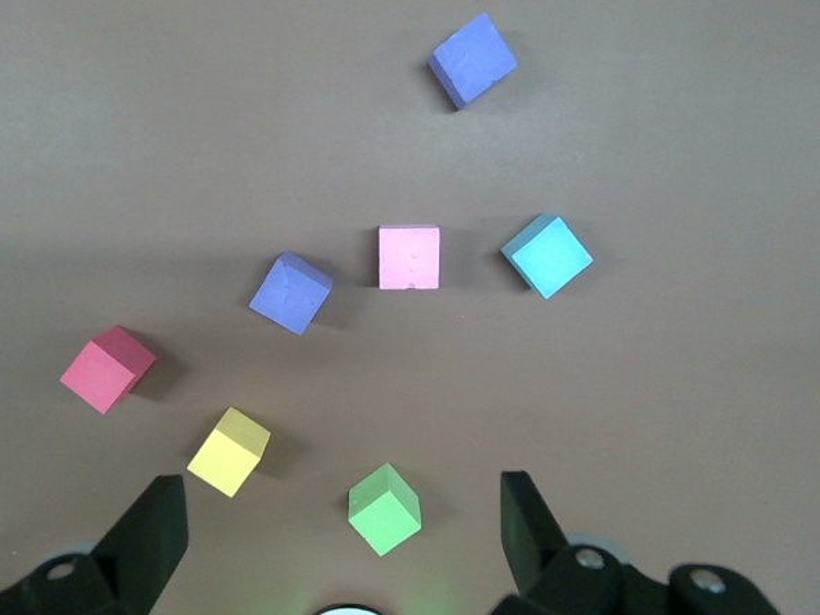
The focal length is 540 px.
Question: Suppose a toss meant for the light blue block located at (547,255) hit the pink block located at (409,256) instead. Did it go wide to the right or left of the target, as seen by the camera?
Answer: left

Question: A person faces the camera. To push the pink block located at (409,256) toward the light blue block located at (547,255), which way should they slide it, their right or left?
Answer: left

